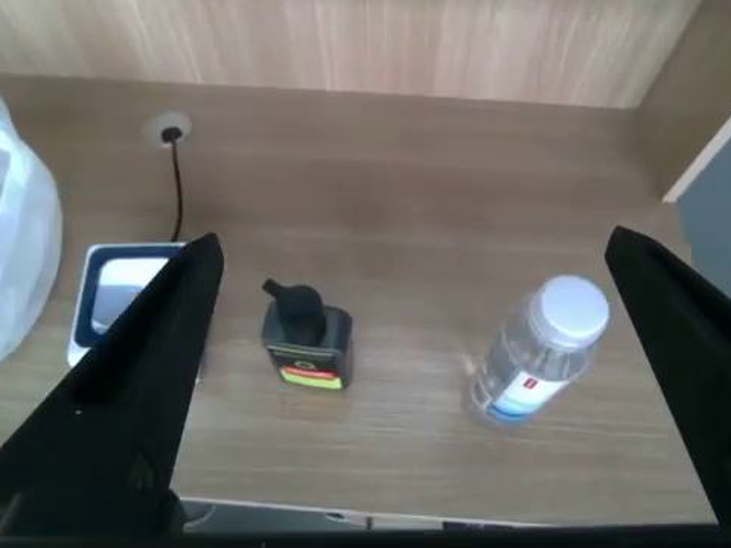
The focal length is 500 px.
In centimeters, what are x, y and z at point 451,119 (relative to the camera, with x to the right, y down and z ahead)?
(10.6, -19.1, 60.8)

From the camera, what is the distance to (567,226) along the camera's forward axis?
1.801 feet

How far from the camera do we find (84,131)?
577 mm

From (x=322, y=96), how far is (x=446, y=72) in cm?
15.4

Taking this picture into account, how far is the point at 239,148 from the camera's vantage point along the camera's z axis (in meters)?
0.573

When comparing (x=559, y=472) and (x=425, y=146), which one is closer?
(x=559, y=472)

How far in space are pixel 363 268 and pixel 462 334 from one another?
4.76 inches

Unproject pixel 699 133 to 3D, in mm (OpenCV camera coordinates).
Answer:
(351, -148, 510)

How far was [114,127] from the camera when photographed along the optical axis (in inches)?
22.87

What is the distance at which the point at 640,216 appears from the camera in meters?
0.558

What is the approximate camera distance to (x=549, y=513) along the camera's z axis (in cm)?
40.7

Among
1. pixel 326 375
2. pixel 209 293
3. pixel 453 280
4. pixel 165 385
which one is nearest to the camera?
pixel 165 385

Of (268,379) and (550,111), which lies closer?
(268,379)

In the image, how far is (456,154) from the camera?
0.588 m

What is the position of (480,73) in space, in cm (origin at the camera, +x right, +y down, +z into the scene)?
(13.9, -24.2, 59.2)

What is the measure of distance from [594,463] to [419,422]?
156 millimetres

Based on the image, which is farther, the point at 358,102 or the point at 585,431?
the point at 358,102

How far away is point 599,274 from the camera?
0.519 m

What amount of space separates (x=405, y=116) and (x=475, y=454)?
1.297 feet

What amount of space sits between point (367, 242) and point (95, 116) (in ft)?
1.189

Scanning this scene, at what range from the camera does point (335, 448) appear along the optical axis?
0.431 m

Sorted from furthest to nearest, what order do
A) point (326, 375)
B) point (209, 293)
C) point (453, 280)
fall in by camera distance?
point (453, 280), point (326, 375), point (209, 293)
